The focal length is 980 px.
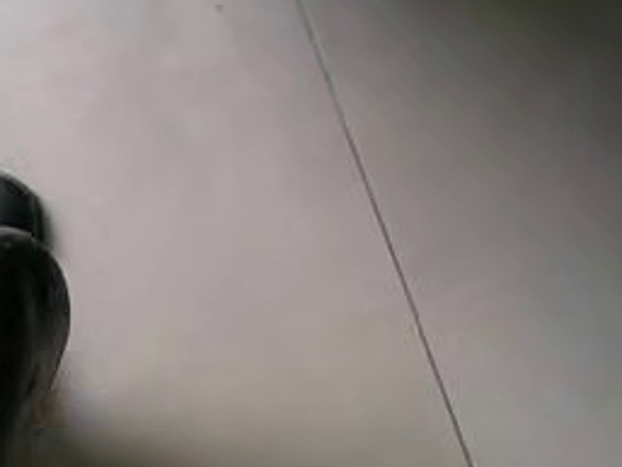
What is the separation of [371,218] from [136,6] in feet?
0.666

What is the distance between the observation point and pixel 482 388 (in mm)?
671

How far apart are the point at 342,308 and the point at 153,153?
0.160 m

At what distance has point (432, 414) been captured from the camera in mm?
669

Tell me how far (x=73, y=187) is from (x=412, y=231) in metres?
0.222

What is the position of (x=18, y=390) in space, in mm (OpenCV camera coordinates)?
(-29, 15, 95)

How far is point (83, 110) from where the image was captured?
0.613 m

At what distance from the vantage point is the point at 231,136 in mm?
626

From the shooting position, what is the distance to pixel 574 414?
0.684 m

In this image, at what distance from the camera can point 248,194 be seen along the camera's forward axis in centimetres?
63.3

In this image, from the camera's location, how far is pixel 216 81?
2.036 ft

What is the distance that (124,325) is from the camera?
635 millimetres

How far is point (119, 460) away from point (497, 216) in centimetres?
29.9

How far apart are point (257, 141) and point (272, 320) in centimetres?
11.8

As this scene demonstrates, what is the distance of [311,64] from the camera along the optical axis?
0.627 metres

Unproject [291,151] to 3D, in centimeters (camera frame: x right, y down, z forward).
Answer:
(-1.2, -5.3, 63.2)

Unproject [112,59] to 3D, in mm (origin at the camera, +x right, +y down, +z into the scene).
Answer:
(-125, -110, 611)
